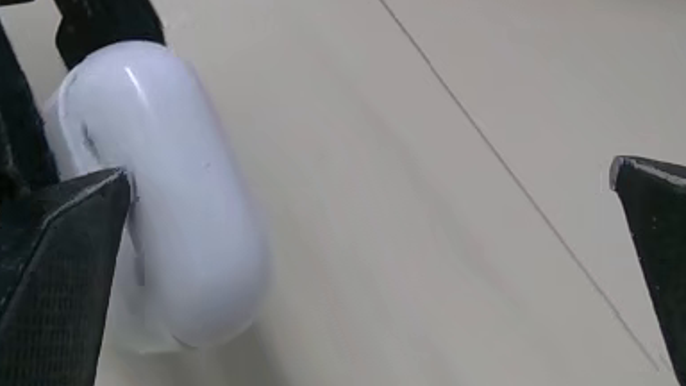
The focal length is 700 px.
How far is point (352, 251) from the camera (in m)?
0.28
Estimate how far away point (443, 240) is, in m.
0.29
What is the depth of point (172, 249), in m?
0.11
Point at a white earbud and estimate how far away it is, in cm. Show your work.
Position in the image: (131, 109)
Opposite edges: (110, 46), (208, 345)
Apparent span = sqrt((208 - 110)^2 + (345 - 46)^2) = 315 px
Physical span: about 5.5 cm
Depth = focal length * physical span / apparent span = 700 * 5.5 / 315 = 12.2 cm
